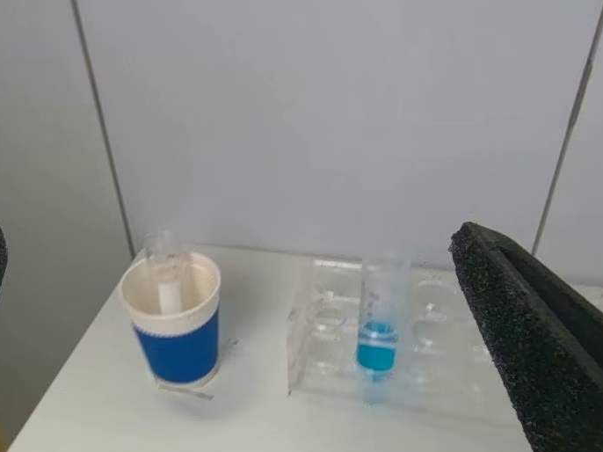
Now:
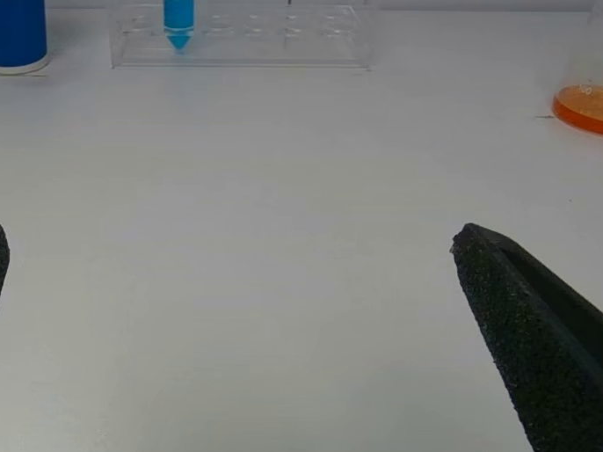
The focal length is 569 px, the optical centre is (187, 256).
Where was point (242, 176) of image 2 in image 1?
out of view
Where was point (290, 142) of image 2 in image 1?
out of view
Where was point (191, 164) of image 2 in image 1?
out of view
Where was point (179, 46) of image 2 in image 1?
[371, 380]
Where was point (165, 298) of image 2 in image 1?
out of view
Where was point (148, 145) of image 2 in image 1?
out of view
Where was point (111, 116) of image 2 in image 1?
out of view
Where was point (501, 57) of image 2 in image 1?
out of view
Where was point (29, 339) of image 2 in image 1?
out of view
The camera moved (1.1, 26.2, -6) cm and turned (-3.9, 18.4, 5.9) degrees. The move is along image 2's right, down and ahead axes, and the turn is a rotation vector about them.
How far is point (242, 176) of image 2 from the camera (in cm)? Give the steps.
In image 1: out of view, so can't triangulate
Estimated depth ≈ 39.3 cm
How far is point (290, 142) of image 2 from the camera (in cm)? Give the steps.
In image 1: out of view, so can't triangulate
Estimated depth ≈ 42.8 cm
